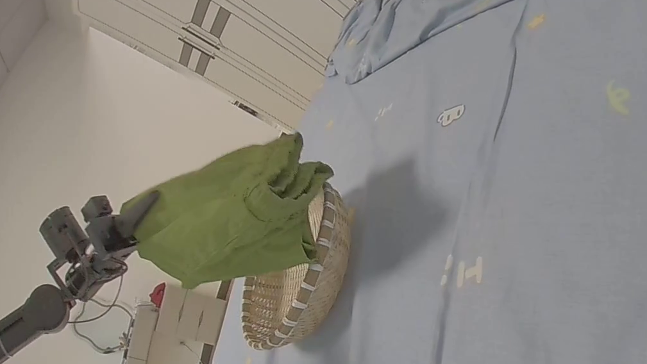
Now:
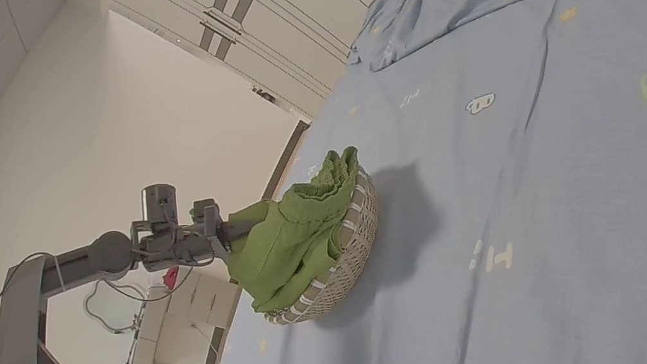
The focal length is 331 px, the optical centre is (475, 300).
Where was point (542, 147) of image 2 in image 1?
[510, 159]
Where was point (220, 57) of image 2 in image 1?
[200, 73]
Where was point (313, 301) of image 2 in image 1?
[295, 323]
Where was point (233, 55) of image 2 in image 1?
[213, 70]
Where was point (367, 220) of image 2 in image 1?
[340, 237]
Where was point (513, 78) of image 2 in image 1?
[482, 89]
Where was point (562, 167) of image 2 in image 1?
[530, 179]
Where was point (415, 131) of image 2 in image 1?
[389, 144]
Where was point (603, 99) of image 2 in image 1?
[569, 107]
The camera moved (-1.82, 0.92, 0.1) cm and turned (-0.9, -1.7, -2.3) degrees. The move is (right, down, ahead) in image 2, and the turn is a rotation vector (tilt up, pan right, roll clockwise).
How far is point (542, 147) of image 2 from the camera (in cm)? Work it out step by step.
Match in image 1: (510, 159)
Lens distortion: too large to triangulate
Depth ≈ 33.3 cm
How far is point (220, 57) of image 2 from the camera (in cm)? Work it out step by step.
Match in image 1: (200, 73)
Lens distortion: too large to triangulate
Depth ≈ 138.3 cm
